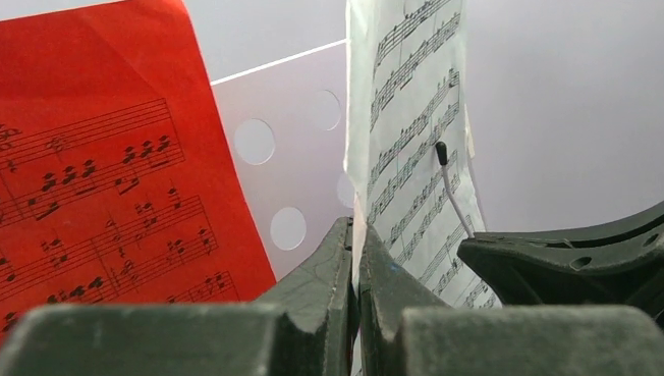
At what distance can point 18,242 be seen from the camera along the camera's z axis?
0.13 metres

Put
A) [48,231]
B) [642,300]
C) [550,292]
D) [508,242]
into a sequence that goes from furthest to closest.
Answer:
[508,242] > [550,292] > [642,300] > [48,231]

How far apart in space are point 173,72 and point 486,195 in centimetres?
54.8

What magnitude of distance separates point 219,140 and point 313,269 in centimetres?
7.8

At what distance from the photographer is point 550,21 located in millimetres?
554

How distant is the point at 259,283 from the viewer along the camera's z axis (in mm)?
170

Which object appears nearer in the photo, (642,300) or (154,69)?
(154,69)

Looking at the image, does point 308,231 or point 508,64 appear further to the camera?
point 508,64

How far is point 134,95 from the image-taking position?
0.455ft

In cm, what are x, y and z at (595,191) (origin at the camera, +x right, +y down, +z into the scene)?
(39.5, 0.5, 63.2)

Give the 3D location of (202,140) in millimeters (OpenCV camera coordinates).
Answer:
(-44, -16, 154)

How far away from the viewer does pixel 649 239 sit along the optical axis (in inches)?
6.42

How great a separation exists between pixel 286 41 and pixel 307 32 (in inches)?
1.09

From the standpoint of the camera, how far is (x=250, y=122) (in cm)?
19.0

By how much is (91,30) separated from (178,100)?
0.102 ft

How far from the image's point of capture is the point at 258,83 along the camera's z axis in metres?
0.19

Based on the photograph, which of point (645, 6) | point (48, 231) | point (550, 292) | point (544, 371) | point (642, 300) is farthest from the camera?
point (645, 6)

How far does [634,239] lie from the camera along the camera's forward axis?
0.566ft

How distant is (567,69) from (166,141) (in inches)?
23.20

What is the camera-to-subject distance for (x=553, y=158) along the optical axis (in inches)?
24.08

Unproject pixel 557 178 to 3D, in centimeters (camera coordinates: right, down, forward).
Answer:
(33.0, -1.3, 62.1)

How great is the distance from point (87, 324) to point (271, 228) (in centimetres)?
16.7
